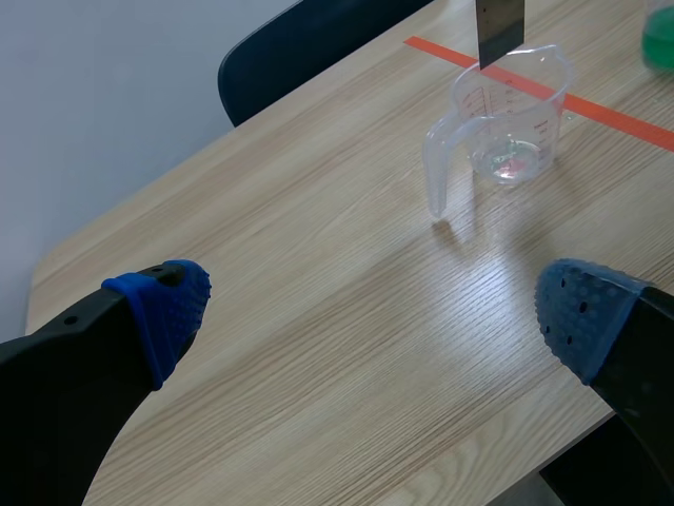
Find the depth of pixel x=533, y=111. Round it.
approx. 31 cm
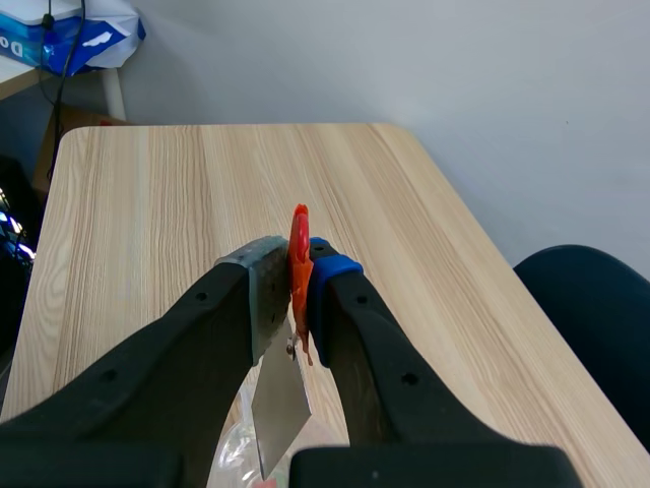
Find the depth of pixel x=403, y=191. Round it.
approx. 64 cm
